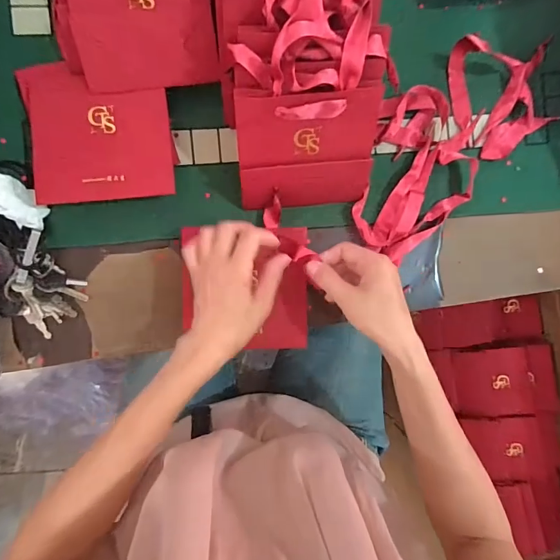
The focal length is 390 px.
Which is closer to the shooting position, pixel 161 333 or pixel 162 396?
pixel 162 396

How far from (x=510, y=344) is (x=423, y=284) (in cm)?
43.7

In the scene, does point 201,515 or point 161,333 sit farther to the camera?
point 161,333

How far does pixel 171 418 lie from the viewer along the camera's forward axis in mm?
350

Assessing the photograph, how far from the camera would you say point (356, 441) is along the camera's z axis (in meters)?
0.522

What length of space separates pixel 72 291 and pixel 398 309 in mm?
355

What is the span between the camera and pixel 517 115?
18.52 inches

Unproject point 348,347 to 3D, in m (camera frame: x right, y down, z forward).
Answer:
(0.098, 0.097, 0.557)

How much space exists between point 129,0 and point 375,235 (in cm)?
35.7

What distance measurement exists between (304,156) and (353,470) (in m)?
0.317

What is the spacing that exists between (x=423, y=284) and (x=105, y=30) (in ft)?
1.465

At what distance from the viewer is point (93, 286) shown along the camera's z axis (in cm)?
44.1

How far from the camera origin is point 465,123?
470 millimetres

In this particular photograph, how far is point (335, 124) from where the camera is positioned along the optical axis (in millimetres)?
381

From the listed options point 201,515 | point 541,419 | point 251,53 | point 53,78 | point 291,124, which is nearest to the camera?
point 201,515

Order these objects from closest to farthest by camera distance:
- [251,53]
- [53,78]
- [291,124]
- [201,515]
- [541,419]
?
[201,515] → [251,53] → [291,124] → [53,78] → [541,419]

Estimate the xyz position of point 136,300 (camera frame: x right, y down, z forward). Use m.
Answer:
(-0.165, 0.024, 0.449)

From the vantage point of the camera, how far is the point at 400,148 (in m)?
0.466

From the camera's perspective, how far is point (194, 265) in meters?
0.388

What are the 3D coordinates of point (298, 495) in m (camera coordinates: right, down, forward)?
(0.016, 0.177, 0.322)

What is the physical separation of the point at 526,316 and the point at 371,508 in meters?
0.678

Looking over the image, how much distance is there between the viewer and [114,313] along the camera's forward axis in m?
0.447

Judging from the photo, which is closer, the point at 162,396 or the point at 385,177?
the point at 162,396
